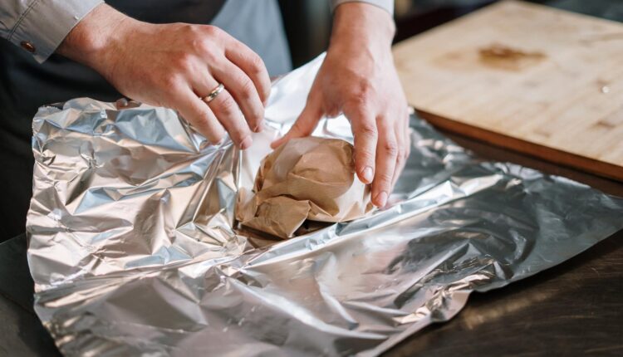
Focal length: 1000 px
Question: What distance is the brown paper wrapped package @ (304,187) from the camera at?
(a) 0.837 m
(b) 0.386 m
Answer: a

